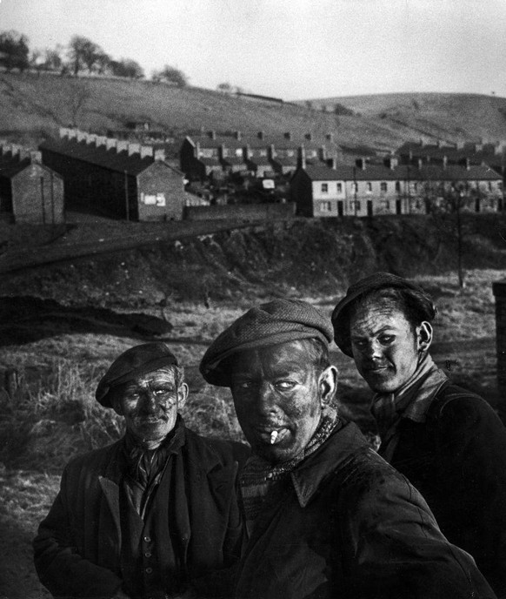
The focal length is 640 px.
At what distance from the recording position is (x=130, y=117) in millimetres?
40250

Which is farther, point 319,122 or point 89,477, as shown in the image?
point 319,122

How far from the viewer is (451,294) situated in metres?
21.2

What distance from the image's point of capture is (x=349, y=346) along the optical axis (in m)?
3.30

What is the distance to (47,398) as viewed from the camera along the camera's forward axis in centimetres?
1030

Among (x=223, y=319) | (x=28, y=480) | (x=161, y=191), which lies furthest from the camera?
(x=161, y=191)

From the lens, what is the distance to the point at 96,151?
1055 inches

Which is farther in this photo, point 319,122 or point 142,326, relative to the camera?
point 319,122

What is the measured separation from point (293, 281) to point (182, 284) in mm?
4245

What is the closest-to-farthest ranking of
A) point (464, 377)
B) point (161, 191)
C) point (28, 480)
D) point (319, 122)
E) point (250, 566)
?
1. point (250, 566)
2. point (28, 480)
3. point (464, 377)
4. point (161, 191)
5. point (319, 122)

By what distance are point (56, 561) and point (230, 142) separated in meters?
36.0

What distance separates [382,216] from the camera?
2878 cm

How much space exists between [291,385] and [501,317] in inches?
352

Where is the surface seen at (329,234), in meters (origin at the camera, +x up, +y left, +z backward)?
(2.89, -3.44, -28.70)

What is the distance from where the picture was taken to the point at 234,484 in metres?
3.60

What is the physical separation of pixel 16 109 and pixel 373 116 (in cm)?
2739

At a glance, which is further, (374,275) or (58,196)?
(58,196)

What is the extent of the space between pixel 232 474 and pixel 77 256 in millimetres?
20547

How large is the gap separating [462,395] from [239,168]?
34.0 meters

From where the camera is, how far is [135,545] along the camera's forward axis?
11.0 ft

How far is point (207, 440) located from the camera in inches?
148

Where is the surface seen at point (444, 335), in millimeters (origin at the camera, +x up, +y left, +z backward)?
(-1096, -5821, -19516)

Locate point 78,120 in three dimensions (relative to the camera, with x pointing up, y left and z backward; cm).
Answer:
(1029, 1004, -3700)
